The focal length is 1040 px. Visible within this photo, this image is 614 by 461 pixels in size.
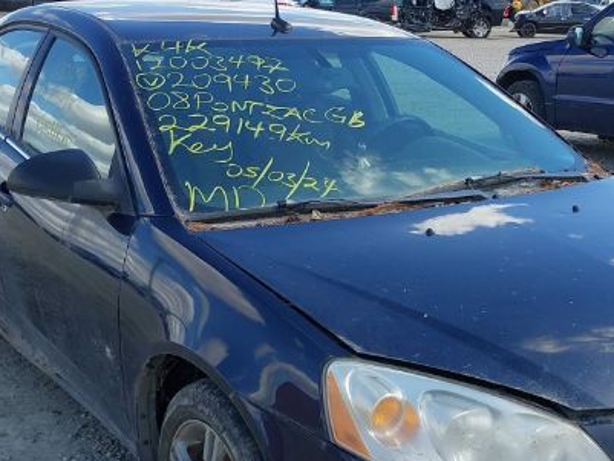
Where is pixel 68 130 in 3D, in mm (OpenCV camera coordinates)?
(-804, -333, 3712)

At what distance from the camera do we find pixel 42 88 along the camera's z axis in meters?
4.03

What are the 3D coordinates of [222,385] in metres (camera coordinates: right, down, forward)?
(-0.21, 0.38, 2.59)

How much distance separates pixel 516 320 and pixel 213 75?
1569 mm

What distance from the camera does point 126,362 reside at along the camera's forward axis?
3108 millimetres

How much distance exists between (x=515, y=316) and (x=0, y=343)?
130 inches

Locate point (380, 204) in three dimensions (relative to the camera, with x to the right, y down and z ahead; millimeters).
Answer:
(228, -80, 3235)

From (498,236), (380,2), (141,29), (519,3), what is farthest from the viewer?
(519,3)

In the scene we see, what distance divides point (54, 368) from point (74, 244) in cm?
61

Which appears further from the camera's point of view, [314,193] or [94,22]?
[94,22]

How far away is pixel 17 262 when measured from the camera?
12.9ft

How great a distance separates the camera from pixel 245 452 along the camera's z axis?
99.6 inches

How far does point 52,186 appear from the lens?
3164 millimetres

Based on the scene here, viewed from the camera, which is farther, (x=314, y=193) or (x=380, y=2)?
(x=380, y=2)

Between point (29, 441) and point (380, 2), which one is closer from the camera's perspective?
point (29, 441)

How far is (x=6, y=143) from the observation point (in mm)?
4158

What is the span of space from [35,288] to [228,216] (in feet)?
3.46

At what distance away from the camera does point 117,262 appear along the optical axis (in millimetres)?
3134

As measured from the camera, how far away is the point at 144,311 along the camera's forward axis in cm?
296

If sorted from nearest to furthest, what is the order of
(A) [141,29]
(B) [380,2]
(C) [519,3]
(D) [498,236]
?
(D) [498,236] < (A) [141,29] < (B) [380,2] < (C) [519,3]

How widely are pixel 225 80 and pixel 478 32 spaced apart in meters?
32.7

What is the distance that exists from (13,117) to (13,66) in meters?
0.30

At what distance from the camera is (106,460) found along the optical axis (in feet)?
12.7
